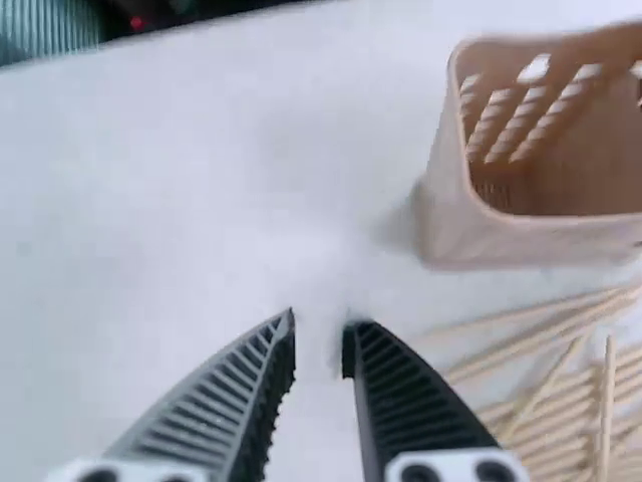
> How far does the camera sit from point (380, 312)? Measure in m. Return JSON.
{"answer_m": 0.288}
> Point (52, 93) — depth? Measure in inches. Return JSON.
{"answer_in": 12.5}
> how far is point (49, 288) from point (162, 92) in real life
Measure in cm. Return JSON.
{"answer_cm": 15.0}
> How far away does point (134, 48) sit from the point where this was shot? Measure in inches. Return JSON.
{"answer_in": 12.6}
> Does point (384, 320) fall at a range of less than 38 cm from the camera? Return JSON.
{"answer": true}
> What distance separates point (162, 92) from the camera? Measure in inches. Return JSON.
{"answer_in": 12.4}
